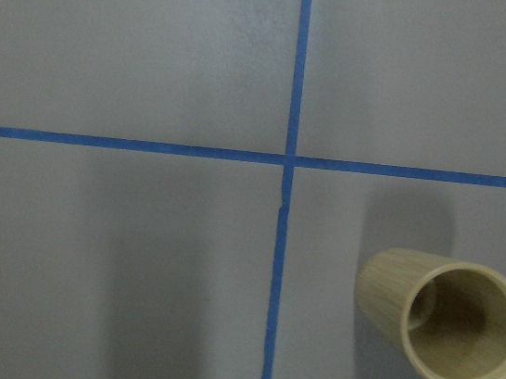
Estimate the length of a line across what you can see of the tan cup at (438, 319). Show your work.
Physical size ≈ 8.6 cm
Edges: (405, 353), (489, 268)
Size in pixels = √((489 − 405)² + (353 − 268)²) = 120 px
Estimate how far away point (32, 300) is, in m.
0.402
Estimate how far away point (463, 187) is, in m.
0.405
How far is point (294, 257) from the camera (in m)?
0.402
